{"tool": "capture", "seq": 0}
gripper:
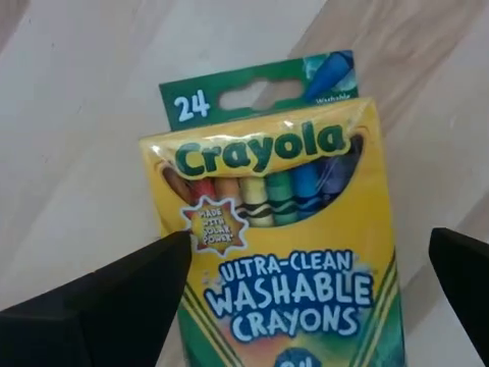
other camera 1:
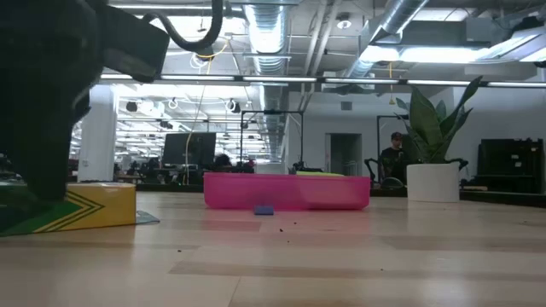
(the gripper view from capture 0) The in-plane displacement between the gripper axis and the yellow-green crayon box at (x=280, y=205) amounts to 0.9 centimeters left and 1.8 centimeters up.
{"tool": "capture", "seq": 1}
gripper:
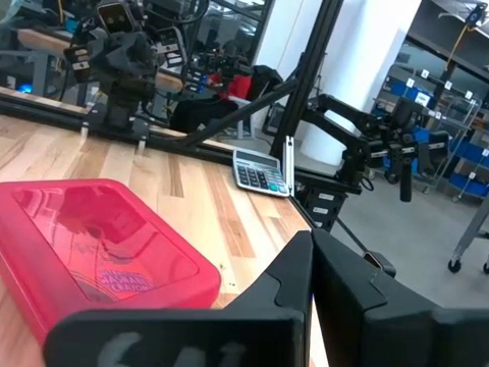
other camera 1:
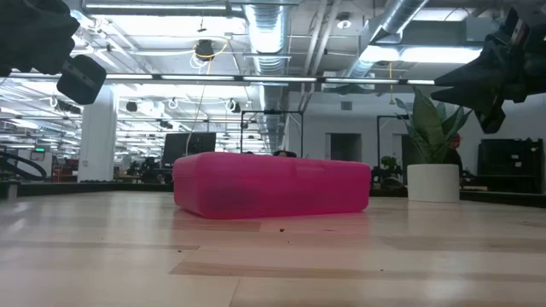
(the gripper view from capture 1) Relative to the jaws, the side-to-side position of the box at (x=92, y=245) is 18.1 centimeters left.
